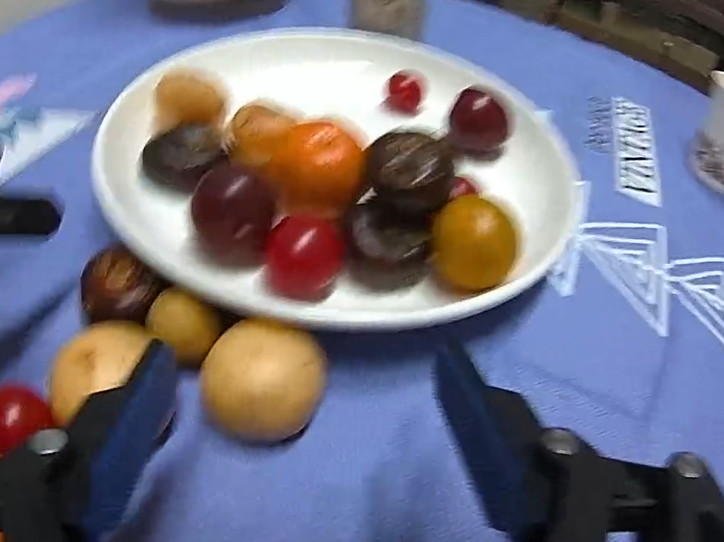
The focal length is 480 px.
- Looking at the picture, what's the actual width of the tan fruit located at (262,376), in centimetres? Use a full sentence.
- The estimated width of the tan fruit located at (262,376) is 4.1 cm.
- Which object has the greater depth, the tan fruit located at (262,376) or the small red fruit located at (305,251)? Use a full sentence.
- Between the tan fruit located at (262,376) and the small red fruit located at (305,251), the object deeper in the scene is the small red fruit.
